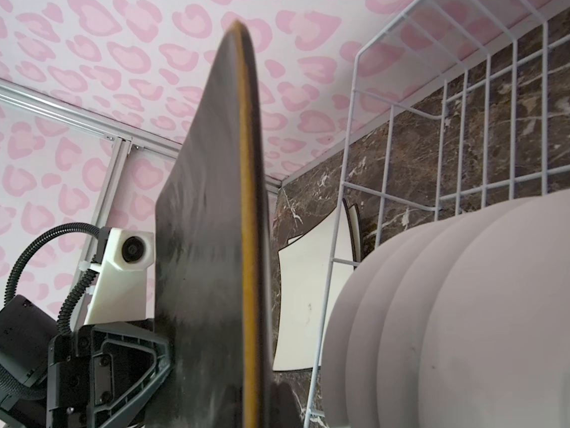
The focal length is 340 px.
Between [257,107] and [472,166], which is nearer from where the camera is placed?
[257,107]

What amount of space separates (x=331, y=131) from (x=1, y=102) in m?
0.696

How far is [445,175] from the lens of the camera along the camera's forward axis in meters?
0.411

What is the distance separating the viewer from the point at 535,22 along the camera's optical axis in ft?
1.194

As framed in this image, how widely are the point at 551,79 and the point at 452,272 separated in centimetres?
27.5

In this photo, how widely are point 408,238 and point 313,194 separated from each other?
47.2 centimetres

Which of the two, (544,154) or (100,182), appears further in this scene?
(100,182)

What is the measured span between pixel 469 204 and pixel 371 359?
25.1 cm

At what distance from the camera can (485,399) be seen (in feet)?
0.454

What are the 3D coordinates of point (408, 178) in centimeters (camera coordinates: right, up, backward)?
(16.0, 4.4, -46.4)

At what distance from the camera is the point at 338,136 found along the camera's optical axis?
26.13 inches

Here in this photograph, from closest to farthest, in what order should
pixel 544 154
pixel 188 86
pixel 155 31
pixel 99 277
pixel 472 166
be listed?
pixel 99 277 < pixel 544 154 < pixel 472 166 < pixel 155 31 < pixel 188 86

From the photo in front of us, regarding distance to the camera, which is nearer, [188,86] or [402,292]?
[402,292]

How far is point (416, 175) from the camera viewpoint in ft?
1.482

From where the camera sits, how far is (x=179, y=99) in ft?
2.080

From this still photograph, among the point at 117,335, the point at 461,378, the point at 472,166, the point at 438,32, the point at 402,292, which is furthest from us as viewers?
the point at 438,32

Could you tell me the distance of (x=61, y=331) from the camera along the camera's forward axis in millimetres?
278

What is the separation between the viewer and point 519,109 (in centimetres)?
35.3

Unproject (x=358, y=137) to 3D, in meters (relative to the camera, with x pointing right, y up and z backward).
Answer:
(0.126, 0.126, -0.608)

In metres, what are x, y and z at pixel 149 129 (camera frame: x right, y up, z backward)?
(-0.316, 0.184, -0.751)

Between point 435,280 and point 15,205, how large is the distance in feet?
2.586

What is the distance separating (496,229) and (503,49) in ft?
1.036

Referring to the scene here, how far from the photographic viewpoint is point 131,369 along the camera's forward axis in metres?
0.229
